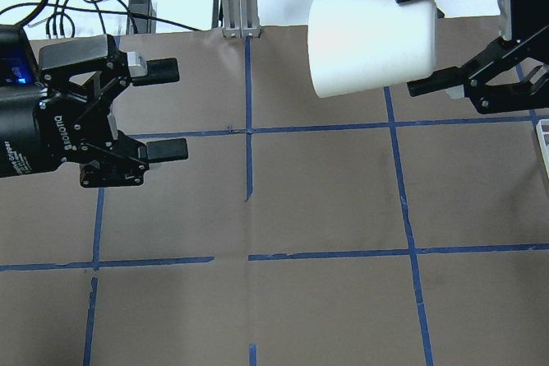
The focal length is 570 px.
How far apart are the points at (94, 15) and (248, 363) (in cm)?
81.1
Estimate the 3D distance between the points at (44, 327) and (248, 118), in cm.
48.4
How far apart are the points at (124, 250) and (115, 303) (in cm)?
9.0
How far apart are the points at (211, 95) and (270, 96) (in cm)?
10.6
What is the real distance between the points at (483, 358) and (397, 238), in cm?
21.5
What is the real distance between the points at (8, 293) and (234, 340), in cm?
35.6
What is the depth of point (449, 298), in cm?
83.9
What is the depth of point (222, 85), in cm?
103.2
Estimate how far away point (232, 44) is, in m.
1.052
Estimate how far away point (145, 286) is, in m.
0.872
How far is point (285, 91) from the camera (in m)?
1.011
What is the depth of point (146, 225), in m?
0.916
